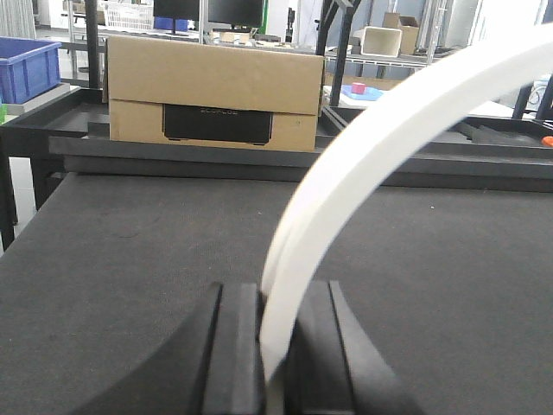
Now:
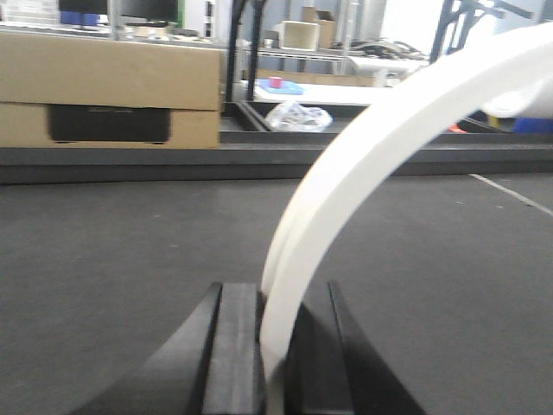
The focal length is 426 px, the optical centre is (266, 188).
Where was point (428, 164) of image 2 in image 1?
[531, 179]
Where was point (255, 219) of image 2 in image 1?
[351, 223]
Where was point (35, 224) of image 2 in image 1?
[153, 212]
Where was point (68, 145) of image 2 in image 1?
[181, 142]
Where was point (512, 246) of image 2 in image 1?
out of view
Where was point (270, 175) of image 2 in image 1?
hidden
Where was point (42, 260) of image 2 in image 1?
[162, 245]
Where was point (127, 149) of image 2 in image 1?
[231, 148]
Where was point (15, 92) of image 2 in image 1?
[138, 92]
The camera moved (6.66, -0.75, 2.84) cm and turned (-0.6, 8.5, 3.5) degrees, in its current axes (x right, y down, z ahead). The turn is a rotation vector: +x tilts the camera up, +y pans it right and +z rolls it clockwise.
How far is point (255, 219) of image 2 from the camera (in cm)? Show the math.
Match in image 1: (351, 223)
Lens distortion: small
With the camera's turn undone = (351, 223) rotated by (0.6, -8.5, -3.5) degrees = (289, 215)
Shift in x = 289 - 255 = 34 px
Pixels from centre = 289 - 266 = 23 px
Depth = (focal length * move right - pixels from centre * move ahead) / shift = (426 * 6.66 - 23 * 2.84) / 34 = (2837.16 - 65.32) / 34 = 2771.84 / 34 = 81.5 cm
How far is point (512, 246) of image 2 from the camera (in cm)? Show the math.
Match in image 1: out of view, so can't triangulate
Estimated depth ~ 82.9 cm
